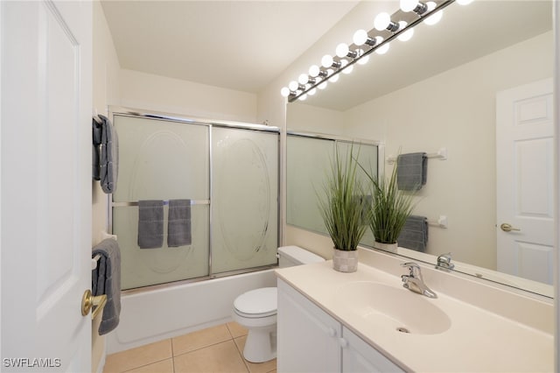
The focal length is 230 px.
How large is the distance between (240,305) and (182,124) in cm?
155

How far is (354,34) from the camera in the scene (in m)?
1.48

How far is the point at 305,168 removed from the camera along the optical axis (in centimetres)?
206

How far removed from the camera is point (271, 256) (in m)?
2.41

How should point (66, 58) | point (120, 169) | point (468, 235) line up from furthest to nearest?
point (120, 169) > point (468, 235) > point (66, 58)

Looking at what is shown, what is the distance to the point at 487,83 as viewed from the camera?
954mm

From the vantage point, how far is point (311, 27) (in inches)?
68.8

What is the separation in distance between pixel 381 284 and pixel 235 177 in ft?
5.14

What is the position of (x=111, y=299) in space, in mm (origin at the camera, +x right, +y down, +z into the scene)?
(-897, 599, 1223)

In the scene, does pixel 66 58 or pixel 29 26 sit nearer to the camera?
pixel 29 26

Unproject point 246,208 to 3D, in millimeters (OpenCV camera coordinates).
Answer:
(-338, 224, 2307)

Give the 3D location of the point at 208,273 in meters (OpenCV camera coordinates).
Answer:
(-0.66, 0.81, 2.13)

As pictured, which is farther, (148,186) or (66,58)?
(148,186)

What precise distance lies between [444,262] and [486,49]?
936 millimetres

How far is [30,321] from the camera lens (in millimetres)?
411

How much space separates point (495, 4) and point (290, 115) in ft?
5.00

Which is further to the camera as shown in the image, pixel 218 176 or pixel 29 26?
pixel 218 176

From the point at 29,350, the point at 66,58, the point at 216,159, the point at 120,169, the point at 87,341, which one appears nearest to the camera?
the point at 29,350

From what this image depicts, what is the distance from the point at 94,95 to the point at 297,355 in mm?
1741

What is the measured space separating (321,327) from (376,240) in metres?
0.64

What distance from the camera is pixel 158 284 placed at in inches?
76.2

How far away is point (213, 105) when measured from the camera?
2754 mm

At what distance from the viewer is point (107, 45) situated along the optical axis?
1690mm
